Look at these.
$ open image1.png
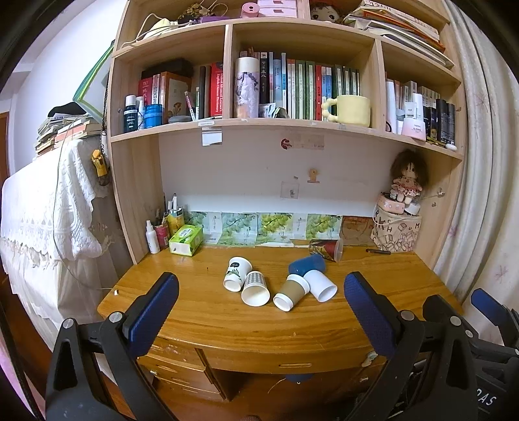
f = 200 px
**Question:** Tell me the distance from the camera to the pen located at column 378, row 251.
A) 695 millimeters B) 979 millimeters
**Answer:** A) 695 millimeters

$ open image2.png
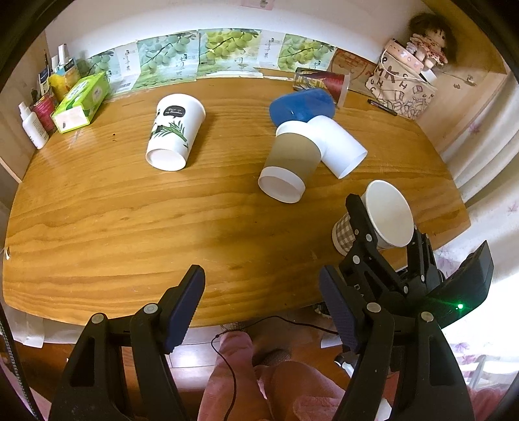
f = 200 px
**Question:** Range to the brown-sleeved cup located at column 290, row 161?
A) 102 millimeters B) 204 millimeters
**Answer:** B) 204 millimeters

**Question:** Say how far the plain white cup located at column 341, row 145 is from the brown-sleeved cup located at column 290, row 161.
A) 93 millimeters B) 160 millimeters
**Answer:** A) 93 millimeters

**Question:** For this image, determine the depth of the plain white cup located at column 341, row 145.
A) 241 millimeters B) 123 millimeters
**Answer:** A) 241 millimeters

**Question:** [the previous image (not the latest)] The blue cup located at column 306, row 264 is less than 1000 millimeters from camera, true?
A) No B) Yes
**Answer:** B) Yes

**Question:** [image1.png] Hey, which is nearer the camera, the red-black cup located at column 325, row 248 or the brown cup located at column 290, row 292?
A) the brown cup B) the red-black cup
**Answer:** A) the brown cup

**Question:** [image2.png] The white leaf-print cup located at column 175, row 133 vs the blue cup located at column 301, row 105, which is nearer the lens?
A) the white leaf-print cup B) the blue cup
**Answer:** A) the white leaf-print cup

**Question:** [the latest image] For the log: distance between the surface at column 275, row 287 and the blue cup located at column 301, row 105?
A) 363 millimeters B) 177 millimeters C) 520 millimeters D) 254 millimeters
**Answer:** D) 254 millimeters

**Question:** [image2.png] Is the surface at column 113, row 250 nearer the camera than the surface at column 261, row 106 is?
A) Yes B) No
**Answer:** A) Yes

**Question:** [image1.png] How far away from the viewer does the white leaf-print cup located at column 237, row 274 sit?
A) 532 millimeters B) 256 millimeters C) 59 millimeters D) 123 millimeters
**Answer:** A) 532 millimeters

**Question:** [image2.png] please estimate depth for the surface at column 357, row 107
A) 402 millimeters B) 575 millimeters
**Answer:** A) 402 millimeters

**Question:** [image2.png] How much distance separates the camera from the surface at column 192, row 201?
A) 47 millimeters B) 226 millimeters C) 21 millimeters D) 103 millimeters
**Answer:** B) 226 millimeters

